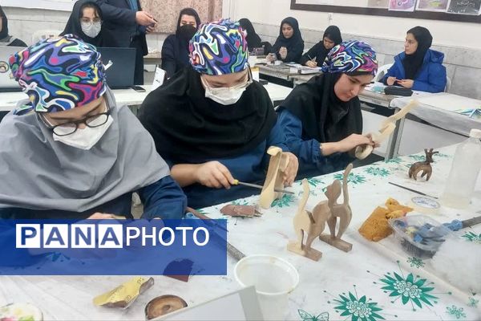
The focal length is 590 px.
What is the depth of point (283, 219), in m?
1.52
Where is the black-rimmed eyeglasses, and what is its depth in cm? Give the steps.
Position in the image: (75, 124)
Opposite edges: (47, 127), (107, 118)
Size in the image = sqrt((107 - 47)^2 + (127 - 118)^2) = 61 px
Real size ≈ 14.7 cm
Distance = focal length * real size / size in the image = 590 * 14.7 / 61 = 142.2 cm
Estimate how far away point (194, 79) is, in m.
1.79
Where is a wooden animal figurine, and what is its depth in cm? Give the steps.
Position in the image: (338, 213)
Opposite edges: (337, 247), (347, 165)
Size in the image = sqrt((347 - 337)^2 + (247 - 165)^2) = 83 px
Real size ≈ 19.4 cm
Distance = focal length * real size / size in the image = 590 * 19.4 / 83 = 137.9 cm
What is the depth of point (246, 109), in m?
1.87
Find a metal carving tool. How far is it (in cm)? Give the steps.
Position in the image: (260, 187)
Opposite edges: (234, 182), (294, 193)
Size in the image = sqrt((294 - 234)^2 + (193 - 182)^2) = 61 px
Real size ≈ 16.5 cm
Distance = focal length * real size / size in the image = 590 * 16.5 / 61 = 159.6 cm
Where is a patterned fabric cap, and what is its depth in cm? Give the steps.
Position in the image: (58, 74)
Opposite edges: (14, 76), (104, 72)
Size in the image = sqrt((104 - 14)^2 + (76 - 72)^2) = 90 px
Real size ≈ 21.1 cm
Distance = focal length * real size / size in the image = 590 * 21.1 / 90 = 138.3 cm
